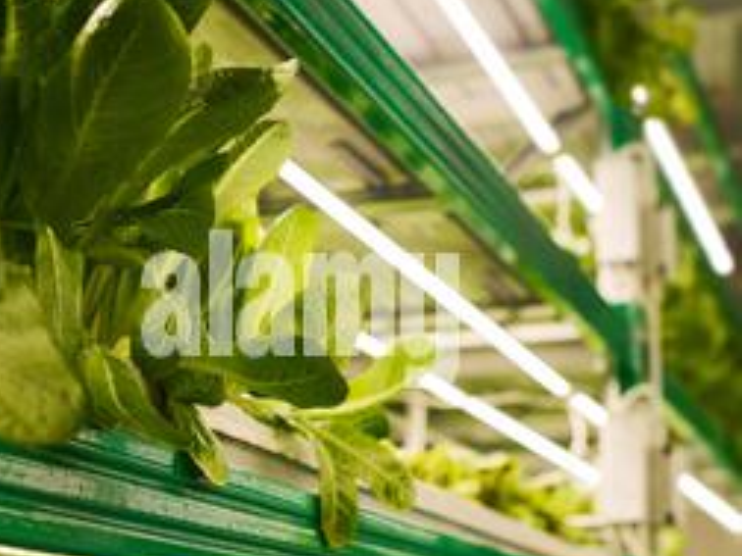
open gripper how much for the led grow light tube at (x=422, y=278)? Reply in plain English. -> Width-wise, the led grow light tube at (x=422, y=278) comes in at 0.04 m.
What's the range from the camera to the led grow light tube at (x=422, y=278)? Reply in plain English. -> The distance between the camera and the led grow light tube at (x=422, y=278) comes out to 4.07 m.
